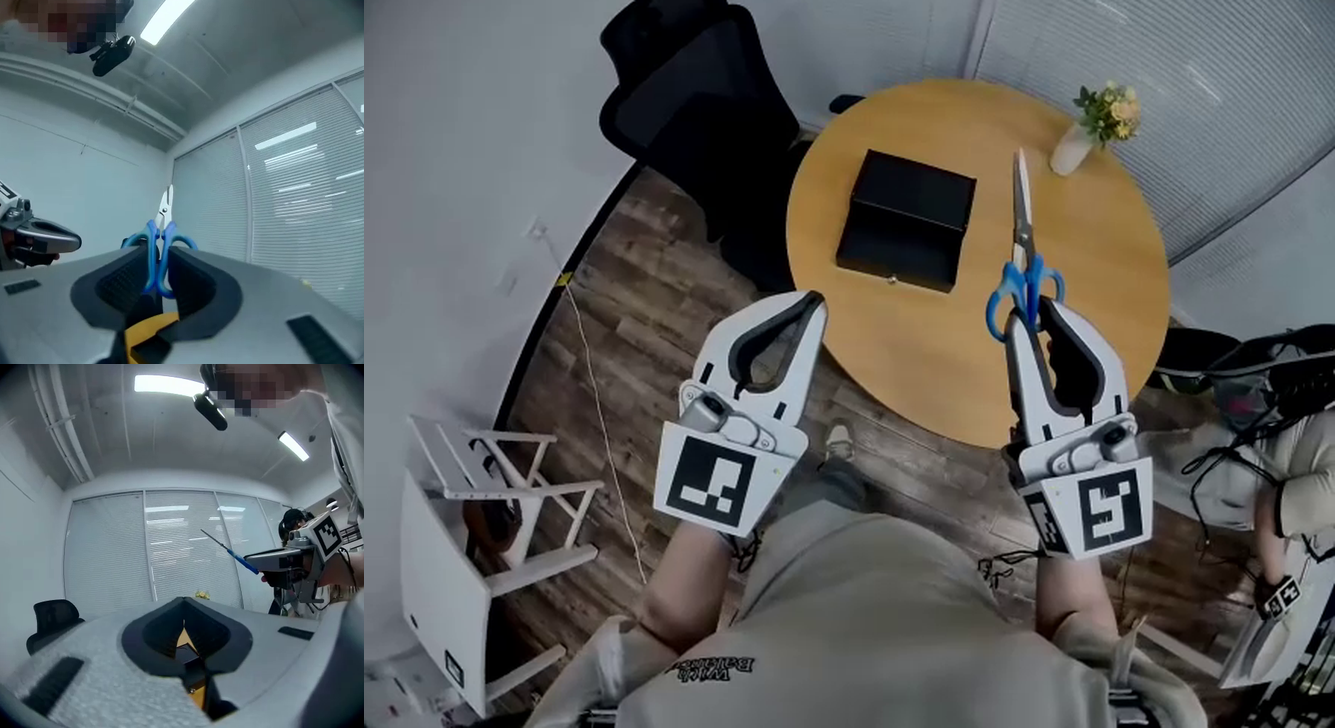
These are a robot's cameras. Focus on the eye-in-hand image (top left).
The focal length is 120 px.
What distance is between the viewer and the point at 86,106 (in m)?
1.392

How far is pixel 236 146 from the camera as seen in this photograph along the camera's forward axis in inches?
49.32

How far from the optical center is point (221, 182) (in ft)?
4.160

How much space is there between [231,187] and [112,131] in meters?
1.764

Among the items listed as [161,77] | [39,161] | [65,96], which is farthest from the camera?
[161,77]

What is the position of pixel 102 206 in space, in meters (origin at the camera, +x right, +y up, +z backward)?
(-0.981, -0.307, -1.328)

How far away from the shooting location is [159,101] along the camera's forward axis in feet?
6.734

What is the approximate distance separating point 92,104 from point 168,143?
1.488m

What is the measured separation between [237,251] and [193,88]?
2395 mm

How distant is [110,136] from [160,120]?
0.778m

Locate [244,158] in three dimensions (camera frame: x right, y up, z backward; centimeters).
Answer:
(58.7, 21.8, -114.5)

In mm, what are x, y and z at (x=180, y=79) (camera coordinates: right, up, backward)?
(40, 1734, -1817)

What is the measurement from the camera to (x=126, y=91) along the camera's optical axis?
176.1 cm

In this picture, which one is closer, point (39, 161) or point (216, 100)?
point (39, 161)

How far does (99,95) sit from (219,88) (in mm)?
1648

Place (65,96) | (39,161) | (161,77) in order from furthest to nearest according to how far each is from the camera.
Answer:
(161,77)
(65,96)
(39,161)

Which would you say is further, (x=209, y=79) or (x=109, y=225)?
(x=209, y=79)

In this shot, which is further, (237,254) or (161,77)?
(161,77)

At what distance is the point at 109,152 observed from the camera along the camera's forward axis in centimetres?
153.2

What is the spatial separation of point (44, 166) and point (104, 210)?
93.9 cm

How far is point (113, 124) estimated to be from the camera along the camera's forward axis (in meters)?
1.663

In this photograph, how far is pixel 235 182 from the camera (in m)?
1.156

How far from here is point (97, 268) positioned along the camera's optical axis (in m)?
0.051
